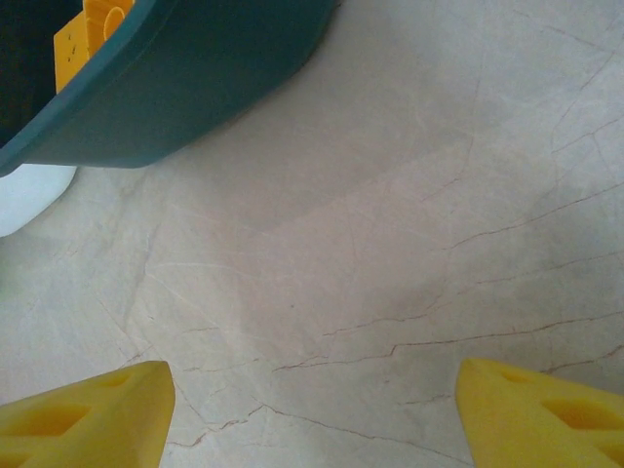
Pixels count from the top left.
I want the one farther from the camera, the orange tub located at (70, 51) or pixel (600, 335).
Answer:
orange tub located at (70, 51)
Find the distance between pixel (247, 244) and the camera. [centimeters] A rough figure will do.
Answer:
15
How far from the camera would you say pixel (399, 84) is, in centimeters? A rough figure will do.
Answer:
12
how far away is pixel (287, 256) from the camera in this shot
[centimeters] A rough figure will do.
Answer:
14
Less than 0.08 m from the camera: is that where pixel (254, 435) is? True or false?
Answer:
false
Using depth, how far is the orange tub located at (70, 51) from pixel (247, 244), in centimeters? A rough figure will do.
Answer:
11
